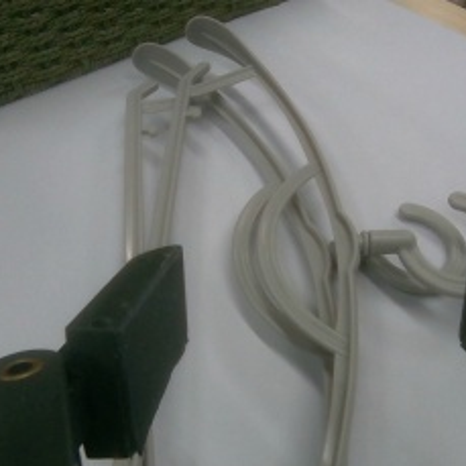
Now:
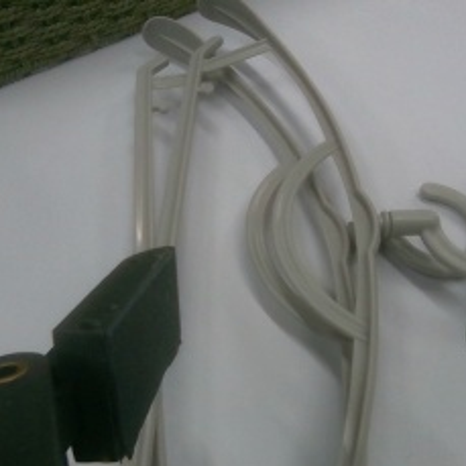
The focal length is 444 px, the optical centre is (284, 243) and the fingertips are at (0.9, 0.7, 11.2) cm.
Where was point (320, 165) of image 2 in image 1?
[303, 187]
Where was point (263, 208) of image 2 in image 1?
[249, 228]
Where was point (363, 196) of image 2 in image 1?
[343, 216]
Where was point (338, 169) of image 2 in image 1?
[320, 191]
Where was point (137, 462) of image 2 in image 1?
out of view
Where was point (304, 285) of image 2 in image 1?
[287, 303]
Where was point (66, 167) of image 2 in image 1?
[56, 188]
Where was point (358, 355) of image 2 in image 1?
[339, 369]
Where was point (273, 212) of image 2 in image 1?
[258, 232]
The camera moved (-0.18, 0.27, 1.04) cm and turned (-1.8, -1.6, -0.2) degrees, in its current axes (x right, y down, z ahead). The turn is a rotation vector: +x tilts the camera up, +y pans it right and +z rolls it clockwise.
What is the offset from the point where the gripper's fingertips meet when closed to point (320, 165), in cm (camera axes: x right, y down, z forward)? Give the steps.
Match in image 1: (303, 187)
Lens distortion: small
Corrected for the turn = (303, 187) rotated by (1.8, 1.6, 0.2) degrees = (316, 173)
Shift in y = 173 - 165 = 8 px, too small to triangulate
Depth by eye: about 27.4 cm
Right of the camera = (x - centre x) * depth / focal length = (320 - 284) * 27.4 / 444 = 2.2 cm
Down from the camera = (y - centre y) * depth / focal length = (165 - 243) * 27.4 / 444 = -4.8 cm
Offset = (right, down, depth) - fingertips = (2.2, -4.8, 27.4) - (0.9, 0.7, 11.2) = (1.3, -5.5, 16.2) cm
Between the fingers? no
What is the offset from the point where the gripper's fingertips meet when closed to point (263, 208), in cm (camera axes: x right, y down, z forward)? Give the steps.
Match in image 1: (249, 228)
Lens distortion: small
Corrected for the turn = (249, 228) rotated by (1.8, 1.6, 0.2) degrees = (261, 214)
Shift in y = 214 - 208 = 6 px, too small to triangulate
Depth by eye: about 24.7 cm
Right of the camera = (x - centre x) * depth / focal length = (263 - 284) * 24.7 / 444 = -1.2 cm
Down from the camera = (y - centre y) * depth / focal length = (208 - 243) * 24.7 / 444 = -1.9 cm
Offset = (right, down, depth) - fingertips = (-1.2, -1.9, 24.7) - (0.9, 0.7, 11.2) = (-2.1, -2.6, 13.5) cm
Between the fingers? no
